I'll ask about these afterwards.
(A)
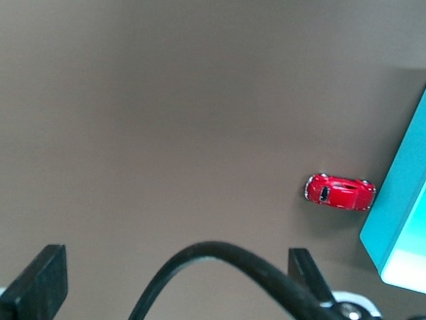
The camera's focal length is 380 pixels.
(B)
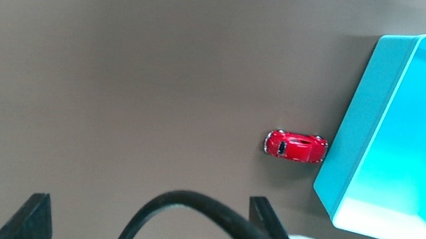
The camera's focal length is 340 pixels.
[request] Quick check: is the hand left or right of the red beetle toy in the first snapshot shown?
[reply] left
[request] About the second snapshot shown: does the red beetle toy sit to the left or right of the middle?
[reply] right
